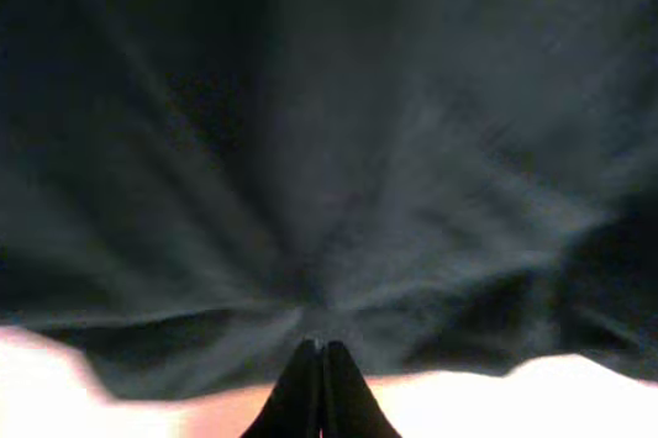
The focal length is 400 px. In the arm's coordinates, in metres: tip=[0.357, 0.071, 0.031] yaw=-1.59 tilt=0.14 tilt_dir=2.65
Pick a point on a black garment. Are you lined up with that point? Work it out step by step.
Black garment: pixel (395, 173)
Going straight down, the gripper lands at: (328, 254)
Error right in the image: about 0.019 m
Error up in the image: about 0.028 m
Image right, in the arm's axes = (cos(yaw), sin(yaw)) = (cos(-1.59), sin(-1.59)) = (-0.019, -1.000)
Image up, in the arm's axes = (-sin(yaw), cos(yaw)) = (1.000, -0.019)
Move = error right * image right + error up * image up = 0.019 * (-0.019, -1.000) + 0.028 * (1.000, -0.019) = (0.028, -0.020) m
Goal = tip + move = (0.357, 0.071) + (0.028, -0.020) = (0.385, 0.051) m
Distance to move = sqrt(0.028^2 + (-0.020)^2) = 0.034 m
Lined up (within 0.02 m)? 0.034 >= 0.02, so no
